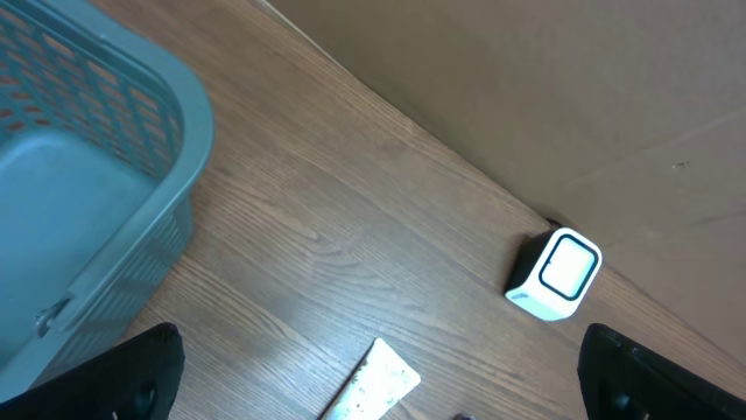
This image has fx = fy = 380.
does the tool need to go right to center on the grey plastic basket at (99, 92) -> no
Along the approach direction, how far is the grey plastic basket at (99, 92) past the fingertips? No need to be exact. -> 26 cm
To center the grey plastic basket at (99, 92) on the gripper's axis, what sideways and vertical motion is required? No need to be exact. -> left by 23 cm, then up by 2 cm
